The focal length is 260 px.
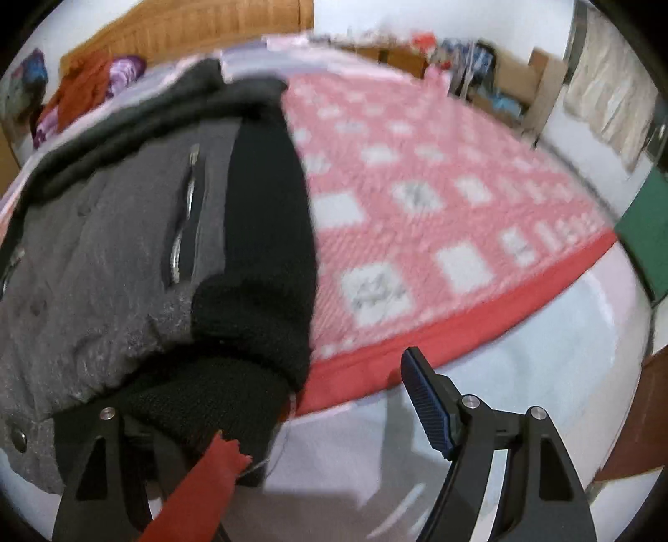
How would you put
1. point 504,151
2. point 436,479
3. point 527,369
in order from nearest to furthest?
point 436,479 → point 527,369 → point 504,151

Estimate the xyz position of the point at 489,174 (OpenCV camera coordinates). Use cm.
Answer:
(21.3, -14.3, 26.5)

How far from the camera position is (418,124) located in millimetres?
336

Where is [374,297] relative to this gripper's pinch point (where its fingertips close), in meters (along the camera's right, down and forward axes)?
(0.029, -0.027, 0.029)

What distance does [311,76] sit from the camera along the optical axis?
0.515 m

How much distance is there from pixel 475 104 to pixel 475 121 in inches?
80.82

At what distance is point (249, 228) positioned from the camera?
0.465ft

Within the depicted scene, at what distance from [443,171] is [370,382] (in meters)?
0.239

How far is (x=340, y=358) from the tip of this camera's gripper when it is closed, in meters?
0.012

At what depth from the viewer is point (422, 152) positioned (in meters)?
0.271

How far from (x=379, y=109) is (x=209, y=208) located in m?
0.369

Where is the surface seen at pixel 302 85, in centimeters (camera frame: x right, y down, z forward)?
(-5.2, -44.2, 44.8)

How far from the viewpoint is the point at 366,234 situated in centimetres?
18.7

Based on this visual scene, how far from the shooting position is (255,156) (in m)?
0.195

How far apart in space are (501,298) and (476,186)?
0.148m

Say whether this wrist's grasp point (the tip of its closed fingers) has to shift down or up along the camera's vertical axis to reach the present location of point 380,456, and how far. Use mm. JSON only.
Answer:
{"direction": "down", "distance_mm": 52}

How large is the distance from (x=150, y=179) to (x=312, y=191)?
0.490ft

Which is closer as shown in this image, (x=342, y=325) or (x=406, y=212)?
(x=342, y=325)

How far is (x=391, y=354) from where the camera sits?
0.139 m

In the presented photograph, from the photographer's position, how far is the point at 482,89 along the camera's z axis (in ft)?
4.905

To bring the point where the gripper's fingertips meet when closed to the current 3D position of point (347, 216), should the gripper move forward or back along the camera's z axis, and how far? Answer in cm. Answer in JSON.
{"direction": "forward", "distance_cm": 6.8}

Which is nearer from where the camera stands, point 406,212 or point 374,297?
point 374,297

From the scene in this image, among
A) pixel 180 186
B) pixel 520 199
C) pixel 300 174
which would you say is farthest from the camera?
pixel 520 199

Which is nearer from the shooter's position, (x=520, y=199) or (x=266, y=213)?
(x=266, y=213)

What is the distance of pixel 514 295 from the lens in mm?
164

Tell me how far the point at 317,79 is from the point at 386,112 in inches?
11.34

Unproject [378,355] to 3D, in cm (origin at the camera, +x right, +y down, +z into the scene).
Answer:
(2.9, 4.1, 14.0)
